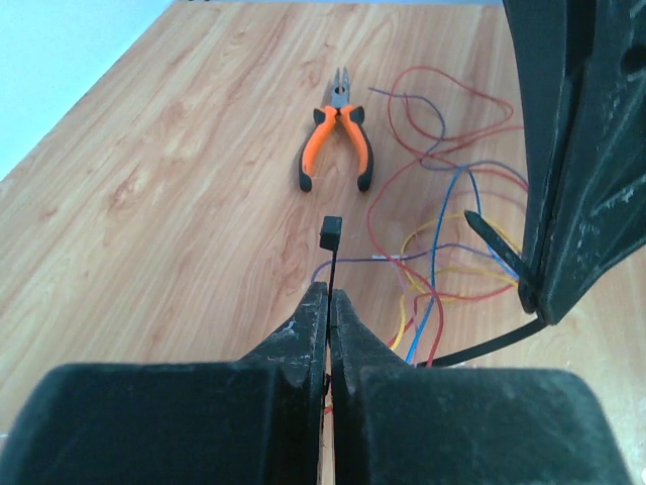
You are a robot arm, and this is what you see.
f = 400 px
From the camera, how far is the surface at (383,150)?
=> It's 14.1in away.
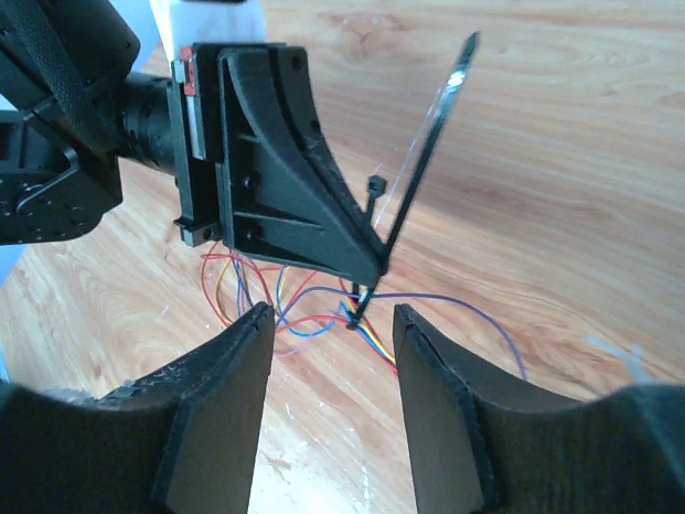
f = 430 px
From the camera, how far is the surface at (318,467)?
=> It's 11.3in away.
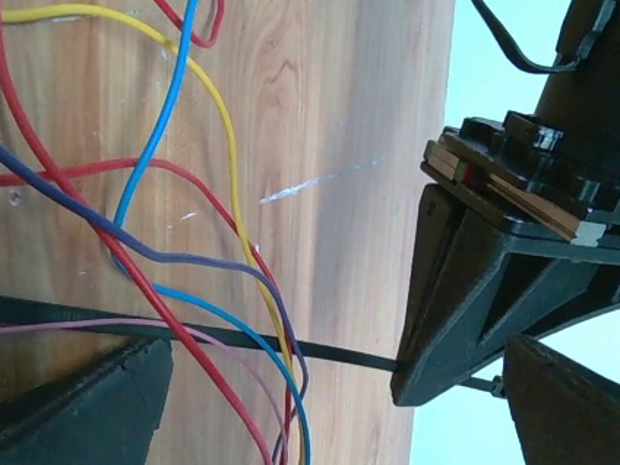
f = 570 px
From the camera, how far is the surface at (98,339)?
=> It's 5.3in away.
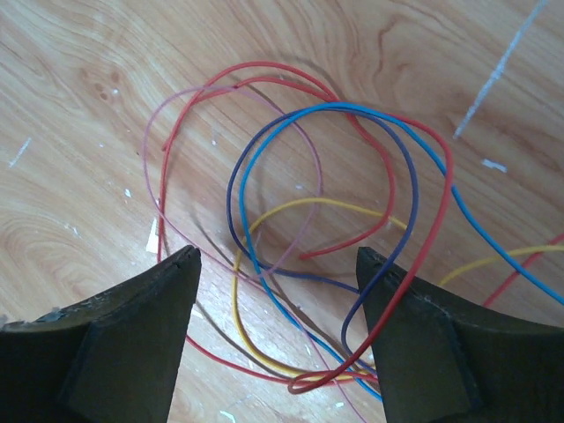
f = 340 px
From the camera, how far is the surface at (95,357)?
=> It's 2.6in away.
